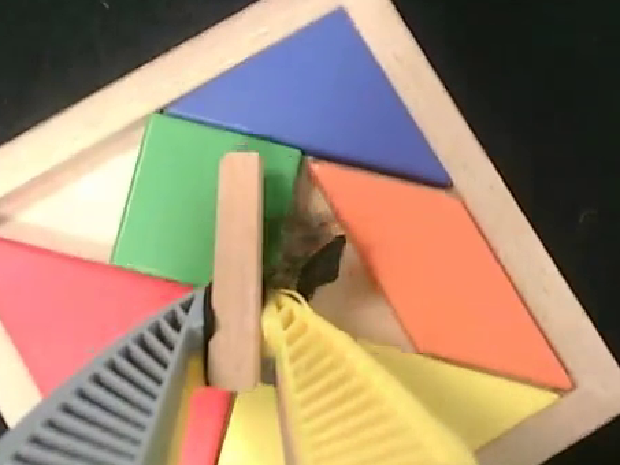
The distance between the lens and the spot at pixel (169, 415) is 9.8 cm.
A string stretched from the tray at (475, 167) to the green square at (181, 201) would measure 6.7 cm.
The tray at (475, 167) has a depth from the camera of 14.6 cm.
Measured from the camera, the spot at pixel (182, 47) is 14.2 cm away.
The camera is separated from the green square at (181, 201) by 13.6 cm.
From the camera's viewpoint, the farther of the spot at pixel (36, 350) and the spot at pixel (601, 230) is the spot at pixel (601, 230).
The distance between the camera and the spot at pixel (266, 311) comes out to 12.2 cm.
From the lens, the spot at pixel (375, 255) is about 14.3 cm away.
